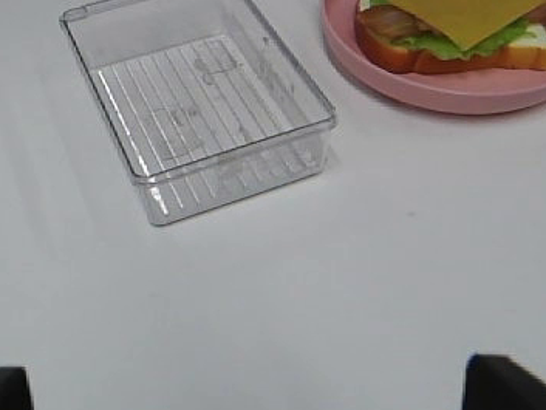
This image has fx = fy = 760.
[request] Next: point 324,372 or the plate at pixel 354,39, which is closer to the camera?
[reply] In the depth comparison of point 324,372 and the plate at pixel 354,39, the closer one is point 324,372.
